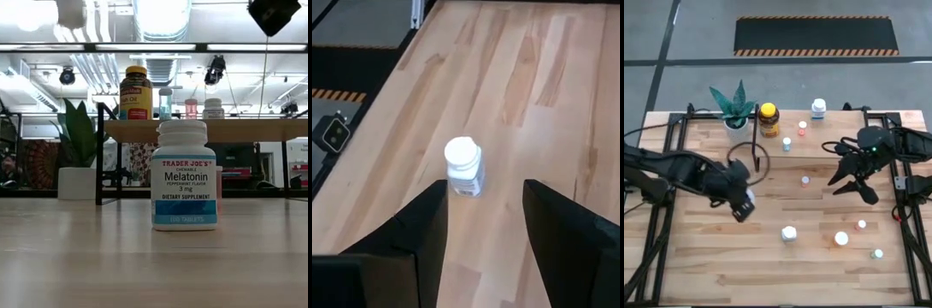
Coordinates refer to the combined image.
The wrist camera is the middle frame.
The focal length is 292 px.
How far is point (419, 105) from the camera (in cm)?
51.2
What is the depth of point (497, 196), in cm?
39.2
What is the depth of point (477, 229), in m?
0.37
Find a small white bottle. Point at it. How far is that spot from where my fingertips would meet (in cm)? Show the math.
Where the fingertips would meet: pixel (492, 196), depth ≈ 10.9 cm
Small white bottle: pixel (464, 166), depth ≈ 33.7 cm
Forward = object depth − fingertip depth = 33.7 − 10.9 = 22.8 cm
Right of the fingertips ≈ -1.0 cm
Down from the fingertips ≈ 0.5 cm
Distance = √(forward² + right² + down²) = √(22.8² + (-1.0)² + 0.5²) = 22.8 cm
